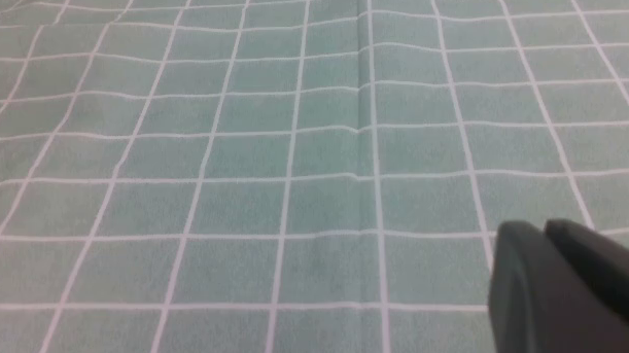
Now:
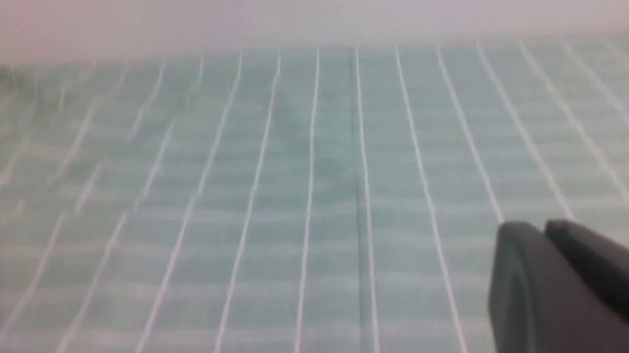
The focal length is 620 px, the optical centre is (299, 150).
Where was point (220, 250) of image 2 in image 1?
[211, 60]
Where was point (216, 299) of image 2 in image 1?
[207, 105]
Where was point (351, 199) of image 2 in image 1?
[352, 12]
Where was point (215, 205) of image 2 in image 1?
[205, 18]
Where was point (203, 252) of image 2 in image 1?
[192, 62]
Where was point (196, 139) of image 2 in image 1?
out of view
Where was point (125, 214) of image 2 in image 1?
[108, 26]
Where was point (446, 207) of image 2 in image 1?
[454, 19]
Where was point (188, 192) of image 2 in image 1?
[176, 6]
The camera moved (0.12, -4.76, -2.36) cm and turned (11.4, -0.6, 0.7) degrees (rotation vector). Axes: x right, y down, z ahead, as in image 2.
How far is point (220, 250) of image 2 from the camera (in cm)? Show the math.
Same point in image 1: (211, 60)
Lens distortion: small
Corrected for the turn = (211, 60) rotated by (-11.4, 0.6, -0.7) degrees = (218, 185)
Parallax in y = 185 - 250 = -65 px
Pixels from centre = 185 - 150 = 35 px
Depth = (focal length × move down - pixels from centre × move ahead) / parallax = (620 × (-4.76) - 35 × (-2.36)) / (-65) = (-2951.2 - (-82.6)) / (-65) = -2868.6 / (-65) = 44.1 cm
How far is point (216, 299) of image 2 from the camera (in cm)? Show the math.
Same point in image 1: (207, 105)
Lens distortion: small
Corrected for the turn = (207, 105) rotated by (-11.4, 0.6, -0.7) degrees = (213, 230)
Parallax in y = 230 - 299 = -69 px
Pixels from centre = 230 - 150 = 80 px
Depth = (focal length × move down - pixels from centre × move ahead) / parallax = (620 × (-4.76) - 80 × (-2.36)) / (-69) = (-2951.2 - (-188.8)) / (-69) = -2762.4 / (-69) = 40.0 cm
